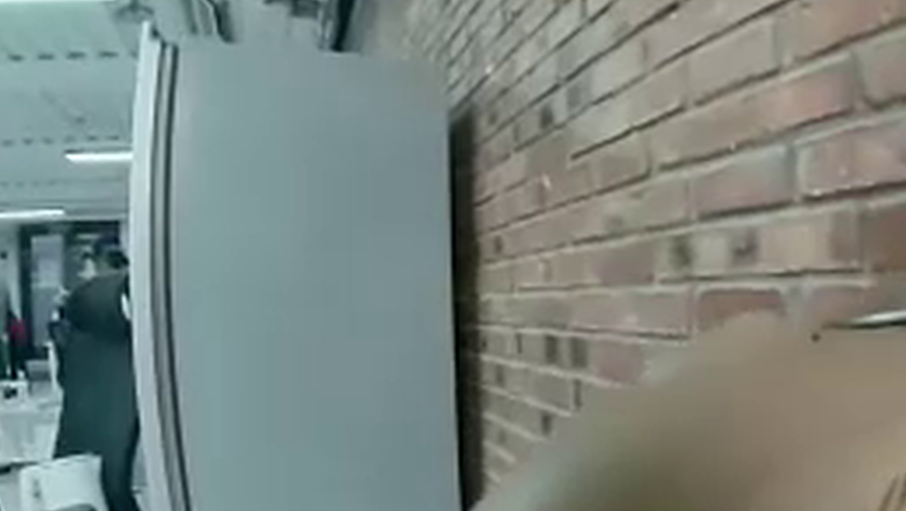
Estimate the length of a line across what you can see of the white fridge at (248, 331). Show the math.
Actual span ~ 53.7 cm
Endpoints: (134, 335), (452, 324)
Span in the image = sqrt((452 - 134)**2 + (335 - 324)**2) = 318 px
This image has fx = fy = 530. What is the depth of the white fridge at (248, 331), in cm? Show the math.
Distance from the camera = focal length * actual span / span in the image = 530 * 53.7 / 318 = 89.5 cm
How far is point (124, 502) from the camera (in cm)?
105.7
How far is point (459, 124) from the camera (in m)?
1.08
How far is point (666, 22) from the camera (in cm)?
51.5
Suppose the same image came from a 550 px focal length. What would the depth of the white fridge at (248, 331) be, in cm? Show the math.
Distance from the camera = focal length * actual span / span in the image = 550 * 53.7 / 318 = 92.9 cm
